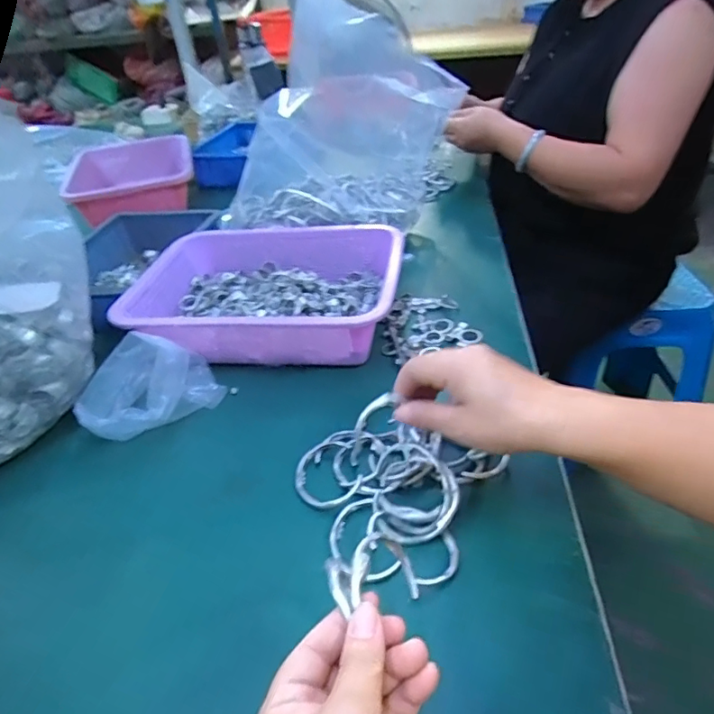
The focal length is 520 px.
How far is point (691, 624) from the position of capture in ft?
3.154

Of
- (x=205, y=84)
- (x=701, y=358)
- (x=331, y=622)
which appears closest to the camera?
(x=331, y=622)

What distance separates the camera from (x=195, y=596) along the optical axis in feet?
1.232

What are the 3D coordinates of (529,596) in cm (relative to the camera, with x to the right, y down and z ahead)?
(11.6, 16.1, 35.1)

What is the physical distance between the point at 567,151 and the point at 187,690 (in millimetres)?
776

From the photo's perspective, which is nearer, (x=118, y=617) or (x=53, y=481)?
(x=118, y=617)

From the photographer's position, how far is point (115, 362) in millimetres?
513

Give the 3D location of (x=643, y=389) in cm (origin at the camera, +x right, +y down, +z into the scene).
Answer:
(74.3, 8.3, 135.3)

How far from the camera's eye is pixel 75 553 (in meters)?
0.410

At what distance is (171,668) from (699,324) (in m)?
1.052

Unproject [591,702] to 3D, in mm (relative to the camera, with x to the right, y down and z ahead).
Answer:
(136, 200, 301)

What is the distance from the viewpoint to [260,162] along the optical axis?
75.7 cm

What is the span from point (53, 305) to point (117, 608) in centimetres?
26.7

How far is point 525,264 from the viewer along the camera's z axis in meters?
0.930

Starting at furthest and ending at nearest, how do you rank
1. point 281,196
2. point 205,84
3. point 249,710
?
1. point 205,84
2. point 281,196
3. point 249,710

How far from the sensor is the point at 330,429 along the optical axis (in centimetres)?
49.3

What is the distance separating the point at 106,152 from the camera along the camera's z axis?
3.669 feet

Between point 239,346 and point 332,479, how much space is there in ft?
0.641

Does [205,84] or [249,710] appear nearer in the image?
[249,710]

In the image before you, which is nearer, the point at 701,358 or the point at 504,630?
the point at 504,630

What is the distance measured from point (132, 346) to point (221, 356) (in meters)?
0.097

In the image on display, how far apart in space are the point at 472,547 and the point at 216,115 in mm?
1174

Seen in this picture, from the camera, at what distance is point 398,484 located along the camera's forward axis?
16.71 inches
